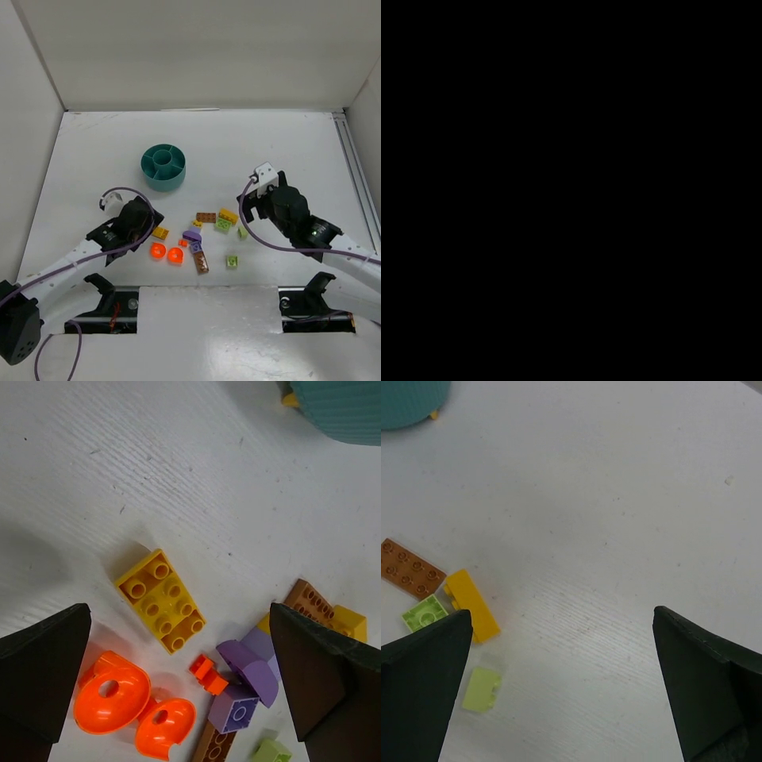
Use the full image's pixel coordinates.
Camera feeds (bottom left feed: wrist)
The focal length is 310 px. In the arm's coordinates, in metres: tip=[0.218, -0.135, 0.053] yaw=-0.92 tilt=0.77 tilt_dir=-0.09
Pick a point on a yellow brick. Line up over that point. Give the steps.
Yellow brick: at (161, 599)
Going straight down, the gripper lands at: (151, 590)
Offset right in the image ≈ 0.006 m
Offset up in the image ≈ -0.007 m
Image right, in the arm's axes = (cos(yaw), sin(yaw)) = (cos(-0.92), sin(-0.92)) = (0.606, -0.796)
Image up, in the arm's axes = (-sin(yaw), cos(yaw)) = (0.796, 0.606)
Move = offset right * image right + offset up * image up = 0.006 * (0.606, -0.796) + (-0.007) * (0.796, 0.606) = (-0.002, -0.009) m
Goal = tip + move = (0.218, -0.135) + (-0.002, -0.009) = (0.216, -0.144) m
Distance to move = sqrt((-0.002)^2 + (-0.009)^2) = 0.009 m
Lined up before the move (within 0.02 m)? 0.009 < 0.02, so yes
